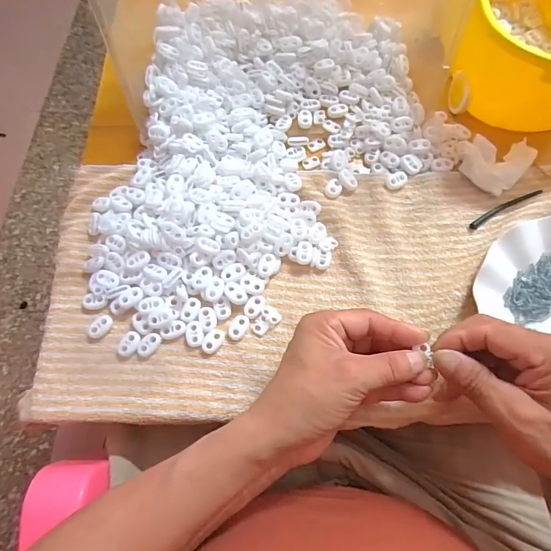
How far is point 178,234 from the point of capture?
1.176 feet

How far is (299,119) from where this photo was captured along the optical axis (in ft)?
1.372

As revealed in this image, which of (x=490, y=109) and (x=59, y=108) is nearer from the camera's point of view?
(x=490, y=109)

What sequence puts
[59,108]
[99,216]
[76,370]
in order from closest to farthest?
[76,370] < [99,216] < [59,108]

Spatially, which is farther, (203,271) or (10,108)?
(10,108)

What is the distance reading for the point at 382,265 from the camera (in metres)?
0.371

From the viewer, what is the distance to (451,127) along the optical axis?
16.09 inches

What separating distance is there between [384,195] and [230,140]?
162 millimetres

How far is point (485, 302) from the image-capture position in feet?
1.121

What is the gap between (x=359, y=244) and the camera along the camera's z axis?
0.375m

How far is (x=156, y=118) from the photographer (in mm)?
400

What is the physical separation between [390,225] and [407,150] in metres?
0.086

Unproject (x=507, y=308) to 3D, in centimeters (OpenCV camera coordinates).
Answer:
(20.3, 2.9, 34.7)

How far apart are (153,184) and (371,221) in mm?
216

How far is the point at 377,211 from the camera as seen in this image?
15.21 inches

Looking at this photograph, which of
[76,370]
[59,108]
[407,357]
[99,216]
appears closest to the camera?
[407,357]

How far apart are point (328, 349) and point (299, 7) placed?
375 millimetres

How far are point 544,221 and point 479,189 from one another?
6.5 centimetres

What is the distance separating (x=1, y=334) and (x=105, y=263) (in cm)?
69.2

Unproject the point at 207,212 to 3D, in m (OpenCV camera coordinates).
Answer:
(-0.062, -0.058, 0.366)

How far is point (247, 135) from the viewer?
40.3 centimetres

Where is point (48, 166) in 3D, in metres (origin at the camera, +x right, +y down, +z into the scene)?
(-0.598, -0.287, 1.046)

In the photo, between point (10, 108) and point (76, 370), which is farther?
point (10, 108)
